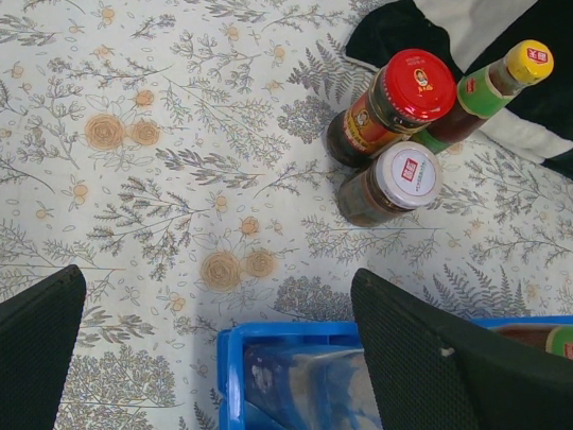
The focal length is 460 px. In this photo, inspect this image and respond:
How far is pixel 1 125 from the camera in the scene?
409 mm

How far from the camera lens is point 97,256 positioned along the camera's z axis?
0.410 meters

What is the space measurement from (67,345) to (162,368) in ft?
0.996

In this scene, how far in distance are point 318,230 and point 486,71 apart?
20.9 centimetres

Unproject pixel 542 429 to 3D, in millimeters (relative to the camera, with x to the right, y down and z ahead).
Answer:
(34, 29, 66)

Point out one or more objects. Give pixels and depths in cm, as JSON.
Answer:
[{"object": "white-lidded jar", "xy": [394, 183], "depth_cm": 41.8}, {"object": "tablecloth", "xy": [39, 149], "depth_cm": 41.6}]

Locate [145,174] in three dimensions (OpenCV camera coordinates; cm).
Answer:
(-14.1, -4.0, 44.4)

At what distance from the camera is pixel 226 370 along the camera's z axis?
0.348m

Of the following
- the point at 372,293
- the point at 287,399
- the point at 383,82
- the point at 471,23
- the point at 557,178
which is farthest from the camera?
the point at 557,178

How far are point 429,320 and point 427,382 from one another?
13 millimetres

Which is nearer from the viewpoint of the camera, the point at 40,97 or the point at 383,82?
the point at 383,82

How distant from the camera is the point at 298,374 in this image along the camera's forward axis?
0.994 ft

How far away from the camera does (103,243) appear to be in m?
0.414

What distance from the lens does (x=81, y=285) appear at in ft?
0.450

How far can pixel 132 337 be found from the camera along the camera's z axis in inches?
15.88

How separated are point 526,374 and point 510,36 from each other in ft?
1.717

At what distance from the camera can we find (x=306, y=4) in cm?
55.8

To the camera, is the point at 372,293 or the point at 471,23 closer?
the point at 372,293
